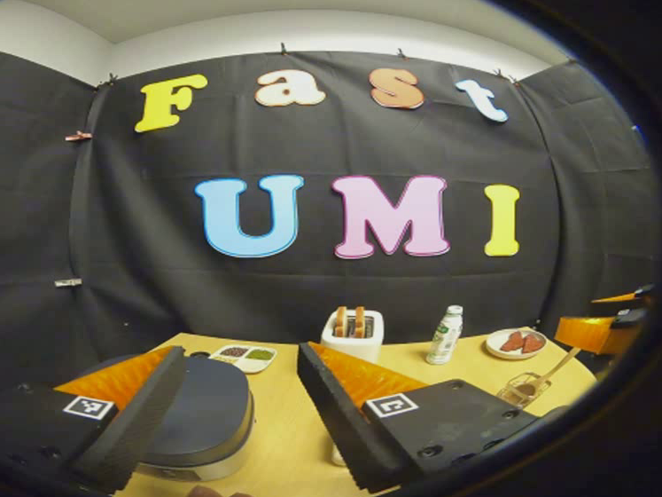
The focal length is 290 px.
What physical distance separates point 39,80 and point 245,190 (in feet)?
3.330

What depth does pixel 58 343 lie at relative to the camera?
24.57 inches

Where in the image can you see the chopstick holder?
(521, 390)

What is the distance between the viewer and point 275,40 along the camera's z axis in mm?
857

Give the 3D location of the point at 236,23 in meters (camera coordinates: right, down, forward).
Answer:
(-0.315, -1.177, 0.860)

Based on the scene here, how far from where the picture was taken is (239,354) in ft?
2.182

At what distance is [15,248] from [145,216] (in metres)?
0.506

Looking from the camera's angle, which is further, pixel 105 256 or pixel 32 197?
pixel 105 256

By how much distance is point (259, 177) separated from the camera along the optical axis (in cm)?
82.0

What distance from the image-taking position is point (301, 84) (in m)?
0.808

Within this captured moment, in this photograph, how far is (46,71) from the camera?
450mm

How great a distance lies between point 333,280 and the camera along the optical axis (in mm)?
863

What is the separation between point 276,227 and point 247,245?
110 mm

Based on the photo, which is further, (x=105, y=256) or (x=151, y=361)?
(x=105, y=256)

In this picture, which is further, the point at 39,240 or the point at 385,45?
the point at 385,45

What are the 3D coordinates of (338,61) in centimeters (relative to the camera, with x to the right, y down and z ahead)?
(9.2, -73.5, 80.9)

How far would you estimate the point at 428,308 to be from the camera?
878 millimetres

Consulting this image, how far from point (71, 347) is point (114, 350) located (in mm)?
189
